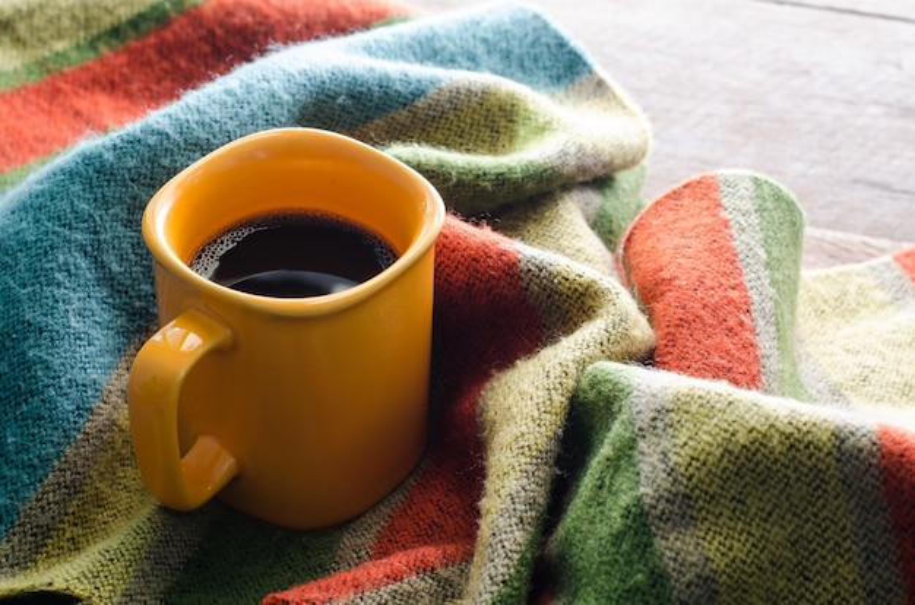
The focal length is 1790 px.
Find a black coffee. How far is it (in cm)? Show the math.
Location: (294, 255)
Opposite edges: (190, 262), (395, 252)
Span in pixels = sqrt((395 - 190)^2 + (262 - 252)^2) = 205 px
True span: about 6.4 cm
Distance from the camera = focal length * true span / span in pixels = 1790 * 6.4 / 205 = 55.9 cm
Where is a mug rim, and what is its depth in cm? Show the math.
Location: (291, 303)
Opposite edges: (145, 236), (440, 227)
Span in pixels = sqrt((440 - 145)^2 + (236 - 227)^2) = 295 px
True span: about 8.5 cm
Distance from the camera = focal length * true span / span in pixels = 1790 * 8.5 / 295 = 51.6 cm
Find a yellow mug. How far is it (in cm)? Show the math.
Location: (285, 357)
Opposite edges: (256, 515), (320, 132)
Span in pixels = sqrt((320 - 256)^2 + (515 - 132)^2) = 388 px
True span: about 11.7 cm
Distance from the camera = focal length * true span / span in pixels = 1790 * 11.7 / 388 = 54.0 cm
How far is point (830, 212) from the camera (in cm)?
72.9
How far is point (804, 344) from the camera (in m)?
0.640
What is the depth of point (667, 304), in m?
0.584
